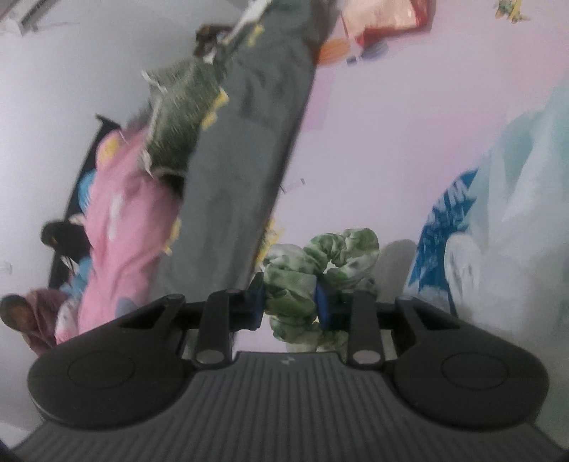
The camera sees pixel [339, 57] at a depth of 31.9 cm.
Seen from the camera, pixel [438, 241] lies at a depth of 14.3 cm.
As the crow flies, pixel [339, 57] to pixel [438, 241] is 29.9 cm.
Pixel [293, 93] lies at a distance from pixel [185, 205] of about 21.0 cm.
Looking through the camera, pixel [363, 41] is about 28.5 cm away.
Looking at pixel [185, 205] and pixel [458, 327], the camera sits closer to pixel [458, 327].
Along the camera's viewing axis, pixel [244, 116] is 32.3 cm out.
